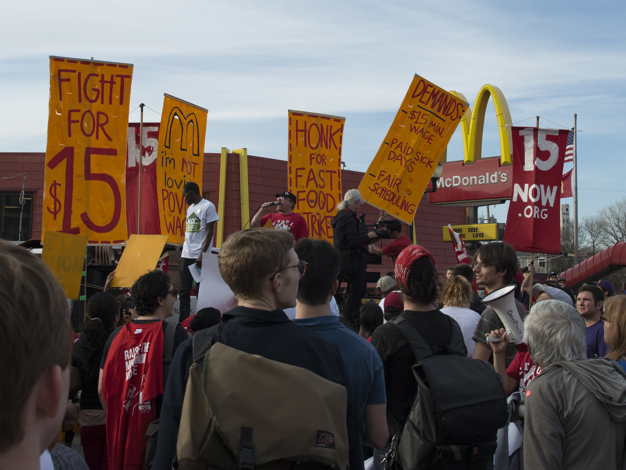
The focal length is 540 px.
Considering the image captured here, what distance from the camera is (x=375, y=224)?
8.03 metres

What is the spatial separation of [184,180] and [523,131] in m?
7.39

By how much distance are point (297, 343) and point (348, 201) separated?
207 inches

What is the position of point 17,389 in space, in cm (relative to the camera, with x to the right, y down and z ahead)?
(-46, 24, 82)

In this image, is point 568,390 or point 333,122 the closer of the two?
point 568,390

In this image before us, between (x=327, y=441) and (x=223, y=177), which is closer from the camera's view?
(x=327, y=441)

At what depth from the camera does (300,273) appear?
214 cm

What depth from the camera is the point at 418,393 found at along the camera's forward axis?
8.16ft

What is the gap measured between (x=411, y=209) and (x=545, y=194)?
4.71m

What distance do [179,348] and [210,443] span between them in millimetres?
546

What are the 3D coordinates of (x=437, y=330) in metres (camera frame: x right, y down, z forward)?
(0.62, 0.48, 2.72)

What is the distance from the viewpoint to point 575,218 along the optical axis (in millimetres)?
32764

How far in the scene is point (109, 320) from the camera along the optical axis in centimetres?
406

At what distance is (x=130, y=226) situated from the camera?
46.5 ft

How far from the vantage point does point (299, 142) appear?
31.8 feet

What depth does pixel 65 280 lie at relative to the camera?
6.21 metres

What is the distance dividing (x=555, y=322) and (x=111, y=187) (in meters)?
6.12

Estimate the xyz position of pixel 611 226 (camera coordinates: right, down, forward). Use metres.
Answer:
(33.78, -0.99, 61.79)

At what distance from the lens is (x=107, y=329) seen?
4.06 metres

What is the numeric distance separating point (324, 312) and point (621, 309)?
2023mm

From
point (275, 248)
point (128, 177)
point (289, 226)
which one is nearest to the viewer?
point (275, 248)

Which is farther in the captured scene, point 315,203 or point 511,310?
point 315,203

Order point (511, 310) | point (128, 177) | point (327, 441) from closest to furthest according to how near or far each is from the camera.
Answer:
1. point (327, 441)
2. point (511, 310)
3. point (128, 177)
